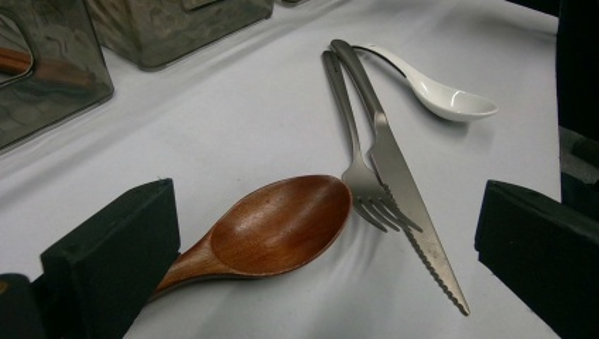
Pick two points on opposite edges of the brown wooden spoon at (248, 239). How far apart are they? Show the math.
Physical size ≈ 3.4 cm
Endpoints: (237, 203), (261, 276)
Size in the image = √((261 − 237)² + (276 − 203)²) = 77 px
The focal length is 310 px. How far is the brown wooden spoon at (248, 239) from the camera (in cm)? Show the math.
Depth = focal length × physical size / size in the image = 310 × 3.4 / 77 = 13.7 cm
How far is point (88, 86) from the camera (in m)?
0.172
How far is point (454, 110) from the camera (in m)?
0.210
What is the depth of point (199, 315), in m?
0.117
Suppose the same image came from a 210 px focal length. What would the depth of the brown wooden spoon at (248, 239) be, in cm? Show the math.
Depth = focal length × physical size / size in the image = 210 × 3.4 / 77 = 9.3 cm
